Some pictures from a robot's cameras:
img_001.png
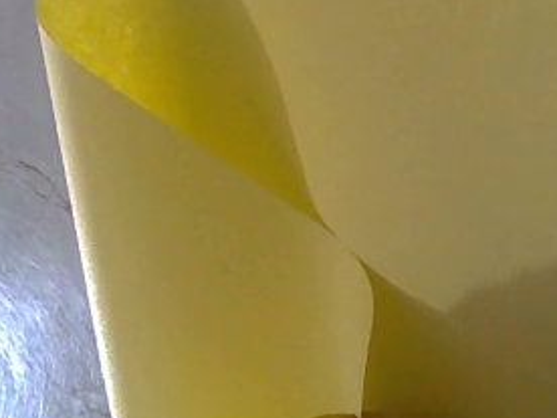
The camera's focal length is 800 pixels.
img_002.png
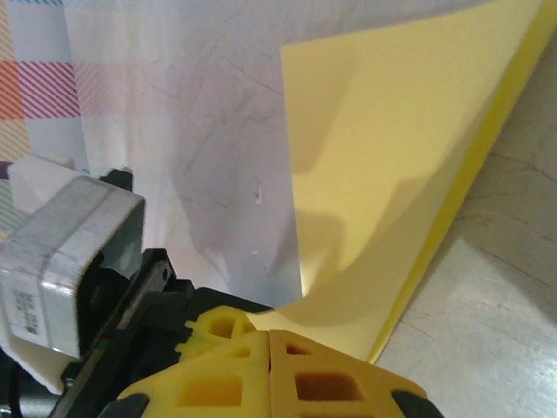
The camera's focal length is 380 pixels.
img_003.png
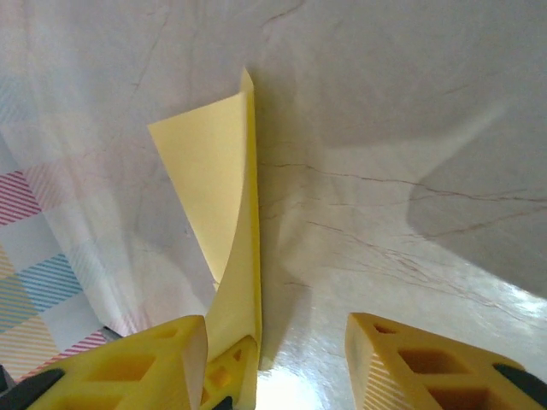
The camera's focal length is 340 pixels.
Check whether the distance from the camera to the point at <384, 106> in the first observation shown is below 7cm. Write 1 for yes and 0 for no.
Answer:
0
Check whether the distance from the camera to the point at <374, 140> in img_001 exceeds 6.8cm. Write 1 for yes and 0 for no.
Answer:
1
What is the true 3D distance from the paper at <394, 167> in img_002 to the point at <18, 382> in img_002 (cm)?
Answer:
17cm
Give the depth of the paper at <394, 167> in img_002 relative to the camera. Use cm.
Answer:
12cm
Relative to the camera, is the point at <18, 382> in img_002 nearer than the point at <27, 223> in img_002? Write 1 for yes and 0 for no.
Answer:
0
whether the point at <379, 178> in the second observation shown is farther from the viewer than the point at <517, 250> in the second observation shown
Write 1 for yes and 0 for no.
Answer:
1
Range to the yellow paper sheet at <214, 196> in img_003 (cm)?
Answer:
18cm
